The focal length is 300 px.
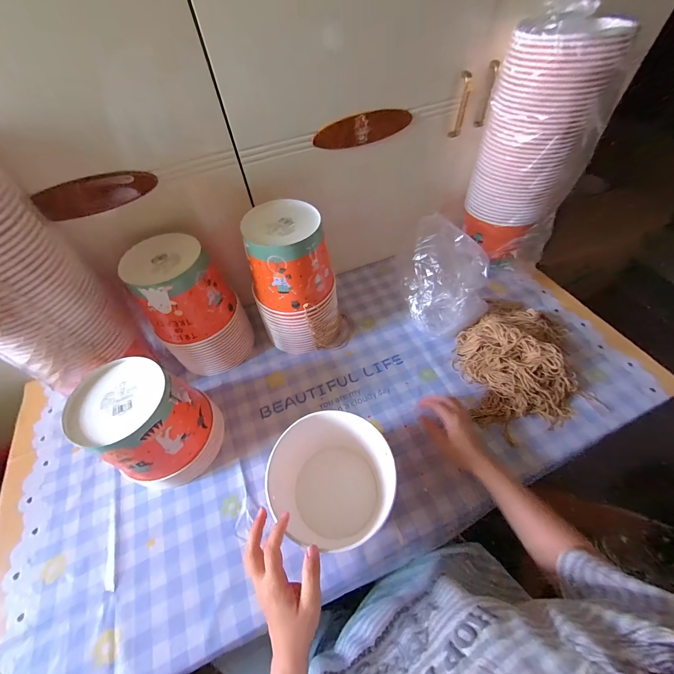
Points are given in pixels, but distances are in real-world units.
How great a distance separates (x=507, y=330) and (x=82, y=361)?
729 millimetres

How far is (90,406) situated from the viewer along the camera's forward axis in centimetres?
40.7

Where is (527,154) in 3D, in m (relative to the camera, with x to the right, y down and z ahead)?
(0.348, -0.334, 0.543)

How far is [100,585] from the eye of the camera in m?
0.429

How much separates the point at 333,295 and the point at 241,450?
340 millimetres

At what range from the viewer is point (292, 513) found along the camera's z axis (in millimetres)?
463

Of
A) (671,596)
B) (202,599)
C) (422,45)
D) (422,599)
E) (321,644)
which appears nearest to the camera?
(671,596)

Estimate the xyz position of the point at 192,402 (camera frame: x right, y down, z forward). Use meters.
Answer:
(-0.229, 0.103, 0.469)

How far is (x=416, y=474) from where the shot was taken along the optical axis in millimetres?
488

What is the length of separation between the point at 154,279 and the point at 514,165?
68.2 centimetres

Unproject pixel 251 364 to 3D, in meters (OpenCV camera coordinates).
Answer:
(-0.187, 0.059, 0.649)

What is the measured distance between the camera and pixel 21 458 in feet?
1.795

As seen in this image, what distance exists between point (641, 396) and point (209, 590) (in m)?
0.814

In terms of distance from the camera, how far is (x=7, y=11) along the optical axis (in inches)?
14.94

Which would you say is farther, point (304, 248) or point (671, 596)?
point (304, 248)

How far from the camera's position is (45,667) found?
380 mm

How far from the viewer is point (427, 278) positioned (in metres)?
0.567

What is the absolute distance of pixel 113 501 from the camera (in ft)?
1.615

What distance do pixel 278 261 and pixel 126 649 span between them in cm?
56.0

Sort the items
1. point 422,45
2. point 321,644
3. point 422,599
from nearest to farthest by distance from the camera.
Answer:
point 422,599 < point 321,644 < point 422,45

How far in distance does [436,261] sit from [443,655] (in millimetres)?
513

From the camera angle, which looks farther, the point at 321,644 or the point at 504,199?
the point at 504,199

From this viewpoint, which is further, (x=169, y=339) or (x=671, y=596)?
(x=169, y=339)
